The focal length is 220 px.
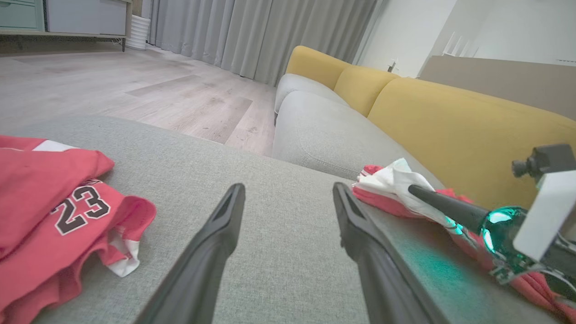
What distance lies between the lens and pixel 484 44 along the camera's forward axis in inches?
59.07

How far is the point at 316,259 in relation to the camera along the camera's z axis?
218mm

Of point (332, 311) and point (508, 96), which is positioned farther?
point (508, 96)

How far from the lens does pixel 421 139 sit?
39.48 inches

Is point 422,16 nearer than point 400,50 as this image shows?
Yes

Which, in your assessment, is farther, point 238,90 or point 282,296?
point 238,90

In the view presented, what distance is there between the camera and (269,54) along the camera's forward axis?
3352 mm

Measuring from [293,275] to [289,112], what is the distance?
91.4 centimetres

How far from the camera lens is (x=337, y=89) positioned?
2521 millimetres

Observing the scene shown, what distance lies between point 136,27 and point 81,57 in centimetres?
99.7

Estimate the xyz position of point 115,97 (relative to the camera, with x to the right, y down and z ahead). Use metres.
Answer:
(-1.008, -0.378, 1.293)

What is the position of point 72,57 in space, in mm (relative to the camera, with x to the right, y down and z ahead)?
(-1669, -816, 1679)

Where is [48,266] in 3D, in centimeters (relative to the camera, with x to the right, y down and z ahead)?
(-14.6, 6.3, 12.5)

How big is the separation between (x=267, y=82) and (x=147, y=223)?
3.589m

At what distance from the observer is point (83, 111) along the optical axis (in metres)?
1.044

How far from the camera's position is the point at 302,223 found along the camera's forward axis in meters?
0.259

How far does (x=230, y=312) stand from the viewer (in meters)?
0.153

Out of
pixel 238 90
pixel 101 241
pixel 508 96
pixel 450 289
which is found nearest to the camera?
pixel 101 241

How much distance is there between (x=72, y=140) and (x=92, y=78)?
162.1 centimetres

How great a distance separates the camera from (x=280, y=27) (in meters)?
3.204

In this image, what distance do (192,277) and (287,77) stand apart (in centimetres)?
239.2

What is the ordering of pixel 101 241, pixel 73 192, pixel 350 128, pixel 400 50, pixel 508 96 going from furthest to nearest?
pixel 400 50 → pixel 508 96 → pixel 350 128 → pixel 73 192 → pixel 101 241

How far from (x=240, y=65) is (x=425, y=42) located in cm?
248.6
